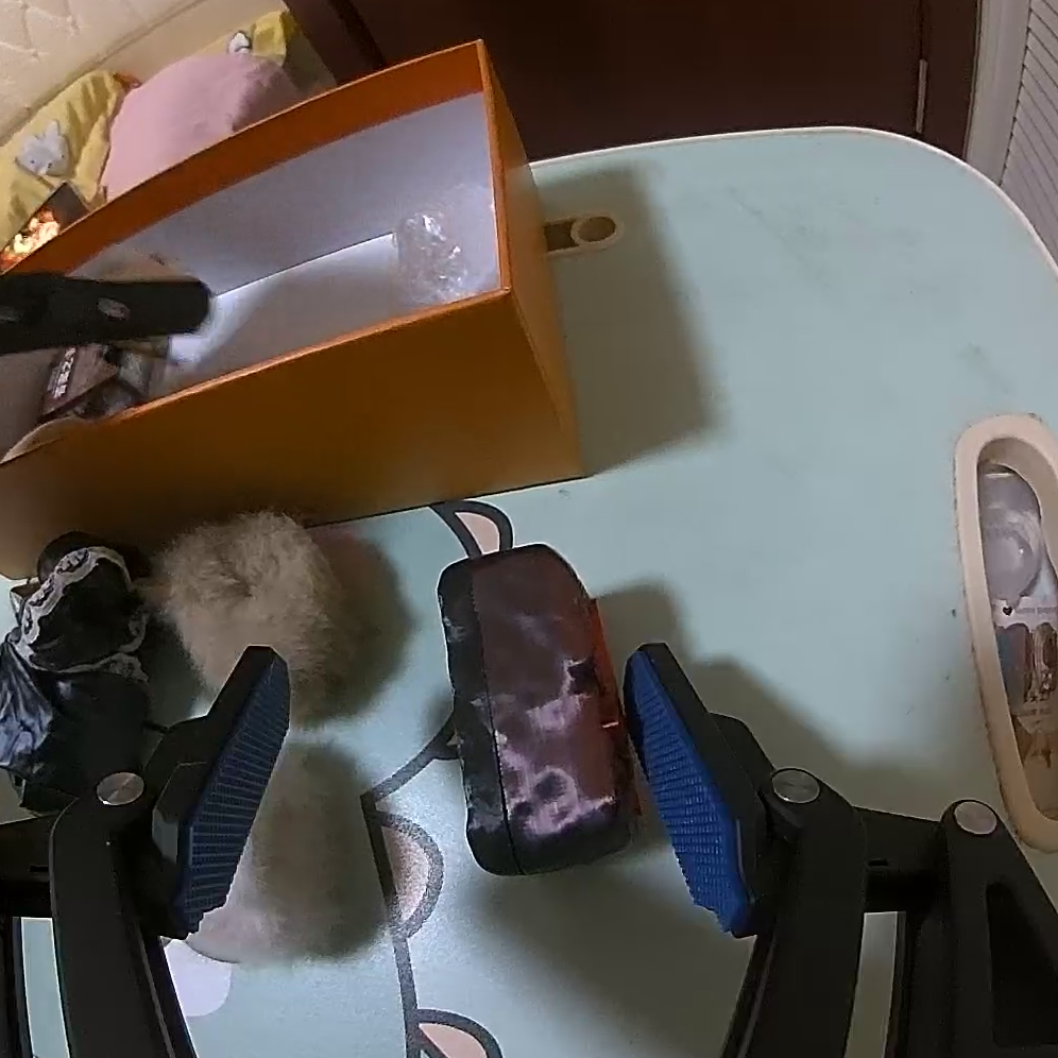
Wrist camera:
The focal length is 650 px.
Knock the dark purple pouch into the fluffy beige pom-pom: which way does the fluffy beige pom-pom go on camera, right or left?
left
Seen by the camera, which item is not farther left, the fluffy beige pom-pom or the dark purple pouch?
the dark purple pouch
